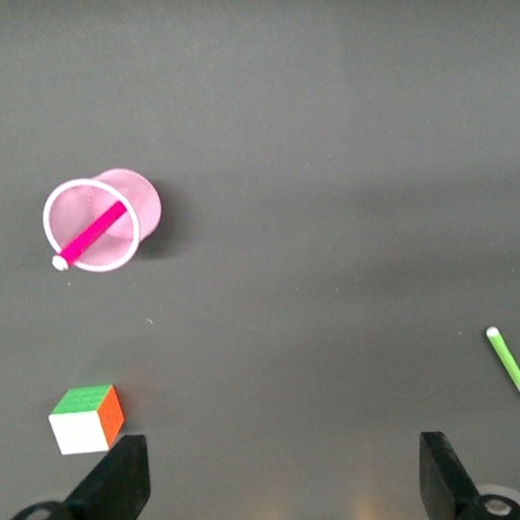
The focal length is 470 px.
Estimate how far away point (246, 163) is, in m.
0.523
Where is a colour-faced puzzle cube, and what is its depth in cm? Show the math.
Pixel: (88, 418)
Opposite edges: (83, 388), (89, 451)
Apparent size = sqrt((89 - 83)^2 + (451 - 388)^2) = 63 px
Physical size: about 8.2 cm
Distance = focal length * physical size / apparent size = 470 * 8.2 / 63 = 61.2 cm
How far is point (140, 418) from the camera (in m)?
0.648
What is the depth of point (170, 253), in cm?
56.0
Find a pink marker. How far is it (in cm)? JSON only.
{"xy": [75, 249], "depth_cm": 44.9}
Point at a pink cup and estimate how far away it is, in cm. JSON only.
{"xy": [77, 201], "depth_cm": 48.7}
